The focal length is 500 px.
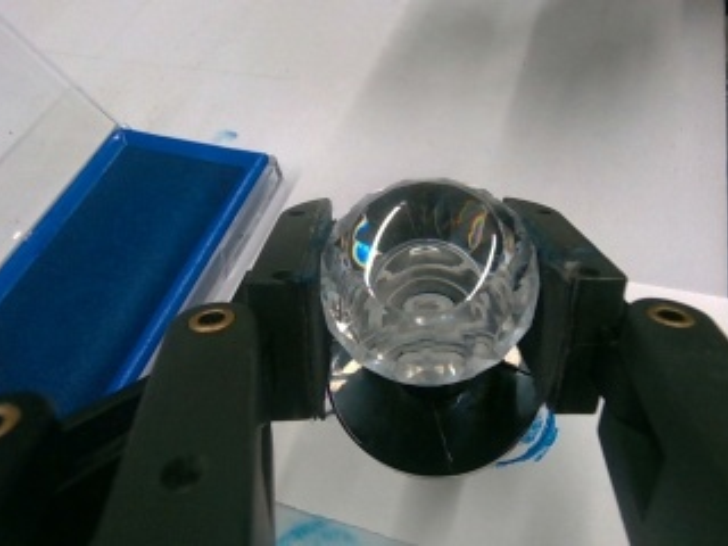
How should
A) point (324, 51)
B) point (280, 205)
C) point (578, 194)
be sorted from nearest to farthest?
point (578, 194)
point (280, 205)
point (324, 51)

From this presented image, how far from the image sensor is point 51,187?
25.4 centimetres

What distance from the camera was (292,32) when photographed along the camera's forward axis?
0.291 m

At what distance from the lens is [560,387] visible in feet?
0.279

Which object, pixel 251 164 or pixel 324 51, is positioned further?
pixel 324 51

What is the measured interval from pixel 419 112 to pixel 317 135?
5.1 centimetres

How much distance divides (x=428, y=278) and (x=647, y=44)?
238mm

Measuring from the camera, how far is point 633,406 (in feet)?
0.233

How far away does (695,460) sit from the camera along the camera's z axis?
0.053 metres

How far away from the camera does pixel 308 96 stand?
0.851 feet

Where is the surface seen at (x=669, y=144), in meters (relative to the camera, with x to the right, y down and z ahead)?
(0.133, -0.056, 0.207)

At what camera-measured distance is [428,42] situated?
0.268 meters

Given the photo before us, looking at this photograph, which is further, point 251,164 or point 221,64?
point 221,64

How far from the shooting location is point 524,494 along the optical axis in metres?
0.147

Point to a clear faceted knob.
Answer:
[428,283]

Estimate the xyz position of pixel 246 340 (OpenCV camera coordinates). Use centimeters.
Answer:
(-1.7, 1.0, 7.3)

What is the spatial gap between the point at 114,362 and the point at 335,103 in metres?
0.158

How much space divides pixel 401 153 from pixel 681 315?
0.169 metres
